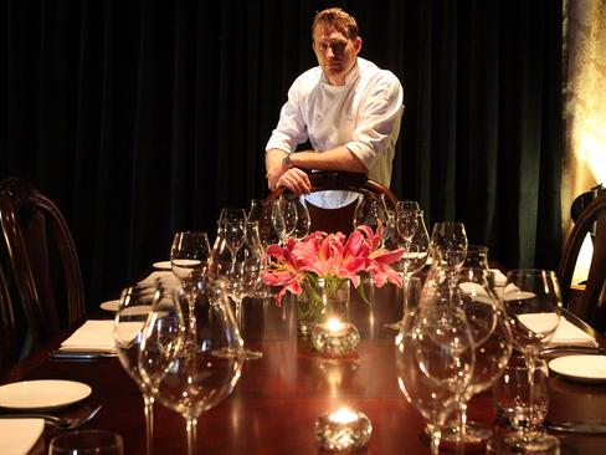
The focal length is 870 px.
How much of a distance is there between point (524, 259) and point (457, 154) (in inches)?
22.7

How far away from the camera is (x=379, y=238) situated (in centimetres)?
153

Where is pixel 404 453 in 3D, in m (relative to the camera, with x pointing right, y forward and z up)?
(0.11, 0.97, -0.25)

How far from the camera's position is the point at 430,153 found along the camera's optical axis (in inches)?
156

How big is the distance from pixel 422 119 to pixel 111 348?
2686 millimetres

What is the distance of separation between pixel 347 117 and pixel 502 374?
280 cm

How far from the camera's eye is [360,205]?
2320 mm

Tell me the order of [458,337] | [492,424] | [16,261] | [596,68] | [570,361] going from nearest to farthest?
[458,337]
[492,424]
[570,361]
[16,261]
[596,68]

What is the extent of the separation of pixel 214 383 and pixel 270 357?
56 cm

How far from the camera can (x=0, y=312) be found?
1.68 m

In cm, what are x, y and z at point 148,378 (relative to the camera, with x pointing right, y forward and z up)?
(-15, 88, -15)

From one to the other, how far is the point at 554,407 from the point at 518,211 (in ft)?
9.68

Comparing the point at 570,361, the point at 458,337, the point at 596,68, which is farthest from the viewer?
the point at 596,68

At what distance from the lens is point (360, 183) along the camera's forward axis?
112 inches

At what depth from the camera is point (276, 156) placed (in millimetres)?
3659

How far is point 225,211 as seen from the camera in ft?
7.27

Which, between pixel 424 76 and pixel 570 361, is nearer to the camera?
pixel 570 361

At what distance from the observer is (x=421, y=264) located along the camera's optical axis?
6.40 feet

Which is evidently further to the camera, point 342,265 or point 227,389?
point 342,265

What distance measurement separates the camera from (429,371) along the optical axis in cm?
88

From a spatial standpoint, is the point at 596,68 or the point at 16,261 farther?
the point at 596,68

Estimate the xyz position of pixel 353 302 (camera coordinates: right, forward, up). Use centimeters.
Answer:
(12, 201, -17)

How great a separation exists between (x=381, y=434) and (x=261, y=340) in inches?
22.3
